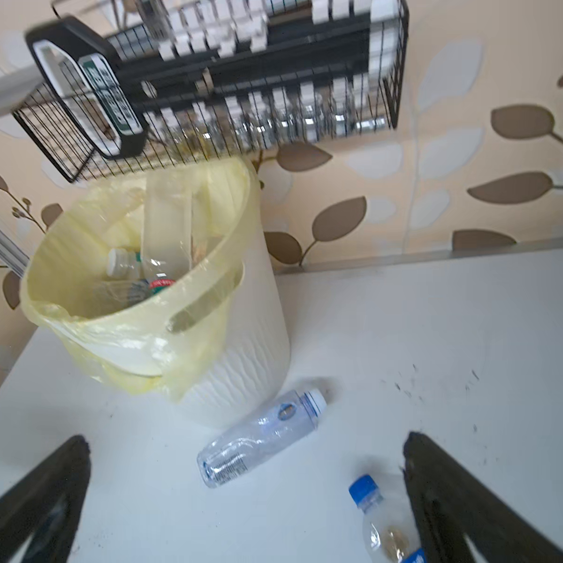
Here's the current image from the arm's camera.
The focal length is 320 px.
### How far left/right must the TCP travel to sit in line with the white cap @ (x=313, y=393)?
91 mm right

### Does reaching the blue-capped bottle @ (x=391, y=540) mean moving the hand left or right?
right

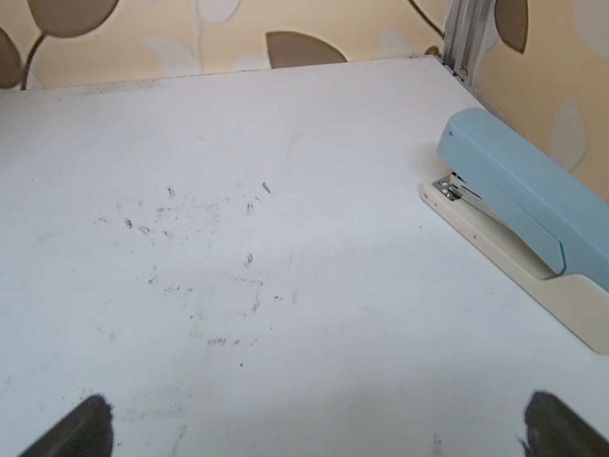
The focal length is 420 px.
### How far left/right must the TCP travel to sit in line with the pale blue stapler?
124 mm right

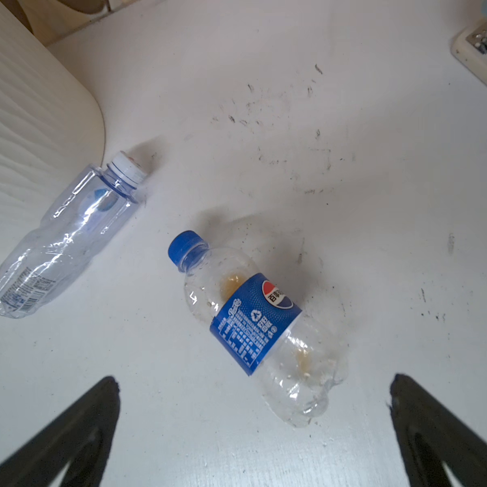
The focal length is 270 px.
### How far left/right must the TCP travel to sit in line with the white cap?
124 mm left

